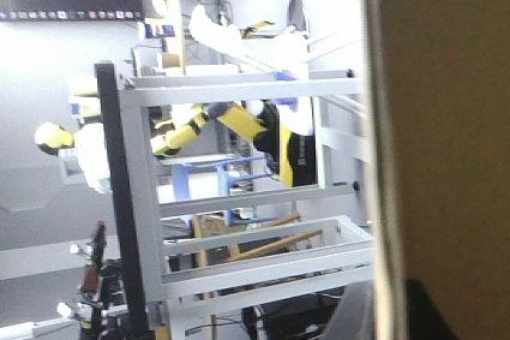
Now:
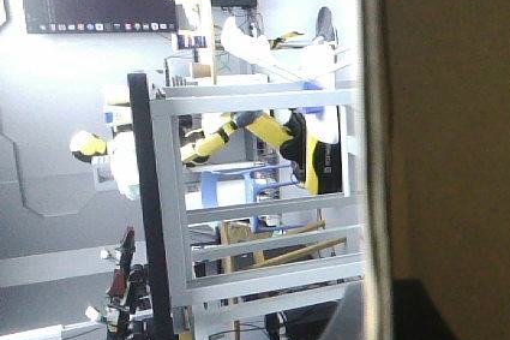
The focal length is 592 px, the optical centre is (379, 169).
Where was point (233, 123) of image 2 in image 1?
[204, 114]
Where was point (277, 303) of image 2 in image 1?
[254, 296]
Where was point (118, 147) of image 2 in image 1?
[85, 139]
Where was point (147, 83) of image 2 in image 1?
[114, 73]
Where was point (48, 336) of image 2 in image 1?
[19, 334]
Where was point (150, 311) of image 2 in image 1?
[124, 307]
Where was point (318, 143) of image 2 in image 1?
[292, 135]
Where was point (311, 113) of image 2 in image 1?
[284, 104]
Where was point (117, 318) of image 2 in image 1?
[90, 315]
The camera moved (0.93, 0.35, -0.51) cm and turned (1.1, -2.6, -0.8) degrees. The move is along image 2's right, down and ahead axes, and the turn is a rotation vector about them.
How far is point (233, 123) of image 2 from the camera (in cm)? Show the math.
In image 1: (204, 114)
Lens distortion: small
Corrected for the turn = (204, 114) rotated by (-1.1, 2.6, 0.8) degrees = (234, 124)
Parallax in x = 234 − 233 = 1 px, too small to triangulate
Depth by eye ≈ 351.8 cm
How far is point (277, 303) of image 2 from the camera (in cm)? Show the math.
In image 1: (254, 296)
Lens distortion: small
Corrected for the turn = (254, 296) rotated by (-1.1, 2.6, 0.8) degrees = (280, 305)
Parallax in x = 280 − 277 = 3 px, too small to triangulate
Depth by eye ≈ 200.6 cm
